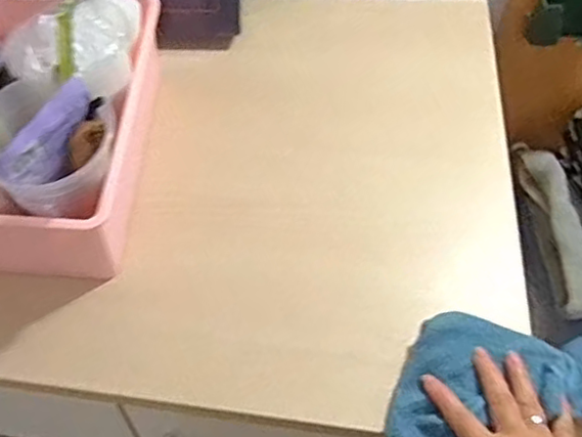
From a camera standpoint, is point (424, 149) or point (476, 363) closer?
point (476, 363)

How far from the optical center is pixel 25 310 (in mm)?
659

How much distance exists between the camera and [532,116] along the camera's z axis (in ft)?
3.297

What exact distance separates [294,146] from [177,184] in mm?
140

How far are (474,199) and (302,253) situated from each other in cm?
18.2

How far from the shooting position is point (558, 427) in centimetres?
55.8

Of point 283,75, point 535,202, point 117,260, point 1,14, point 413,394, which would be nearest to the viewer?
point 413,394

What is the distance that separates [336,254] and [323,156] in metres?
0.124

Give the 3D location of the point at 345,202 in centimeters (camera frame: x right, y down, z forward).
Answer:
(5.3, -1.8, 71.8)

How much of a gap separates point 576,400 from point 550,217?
0.242 m

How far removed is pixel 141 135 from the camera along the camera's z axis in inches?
28.51

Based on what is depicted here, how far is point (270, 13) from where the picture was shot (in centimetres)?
84.6

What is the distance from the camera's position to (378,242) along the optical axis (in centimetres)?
69.2

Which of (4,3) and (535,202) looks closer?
(4,3)

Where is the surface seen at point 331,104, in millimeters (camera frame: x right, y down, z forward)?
(44, -133, 783)

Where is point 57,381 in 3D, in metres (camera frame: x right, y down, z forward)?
(-0.207, 0.145, 0.566)

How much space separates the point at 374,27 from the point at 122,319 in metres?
0.477

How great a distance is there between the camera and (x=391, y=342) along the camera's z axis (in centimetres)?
62.4

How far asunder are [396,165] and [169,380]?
0.336 metres

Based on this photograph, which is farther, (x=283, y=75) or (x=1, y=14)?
(x=283, y=75)

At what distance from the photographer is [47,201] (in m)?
0.541

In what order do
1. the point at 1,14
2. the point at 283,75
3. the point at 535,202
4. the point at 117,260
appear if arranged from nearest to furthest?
the point at 117,260
the point at 1,14
the point at 283,75
the point at 535,202

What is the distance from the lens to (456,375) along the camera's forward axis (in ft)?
1.910
